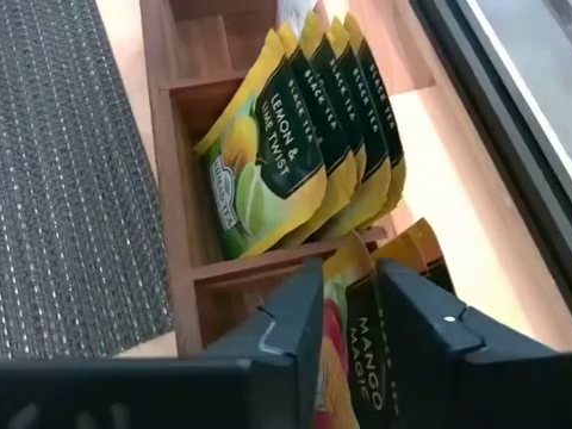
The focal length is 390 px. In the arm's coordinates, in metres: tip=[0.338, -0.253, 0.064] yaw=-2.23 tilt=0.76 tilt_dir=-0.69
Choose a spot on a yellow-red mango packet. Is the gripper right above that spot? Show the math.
Yellow-red mango packet: at (350, 340)
Where the gripper would land: (357, 280)
Error right in the picture: about -0.001 m
Error up in the picture: about -0.016 m
Picture right, in the arm's axes = (cos(yaw), sin(yaw)) = (cos(-2.23), sin(-2.23)) = (-0.612, -0.790)
Picture up, in the arm's axes = (-sin(yaw), cos(yaw)) = (0.790, -0.612)
Move = error right * picture right + error up * picture up = -0.001 * (-0.612, -0.790) + (-0.016) * (0.790, -0.612) = (-0.012, 0.011) m
Goal = tip + move = (0.338, -0.253) + (-0.012, 0.011) = (0.326, -0.242) m
Length of the move = sqrt((-0.012)^2 + 0.011^2) = 0.016 m
Lined up (within 0.02 m)? 0.016 < 0.02, so yes
